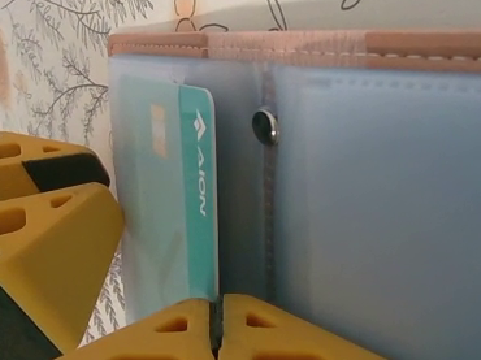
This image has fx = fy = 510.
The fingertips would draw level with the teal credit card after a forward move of 1.3 in.
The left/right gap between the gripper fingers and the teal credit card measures 0.5 in to the left.
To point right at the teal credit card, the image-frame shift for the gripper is up.
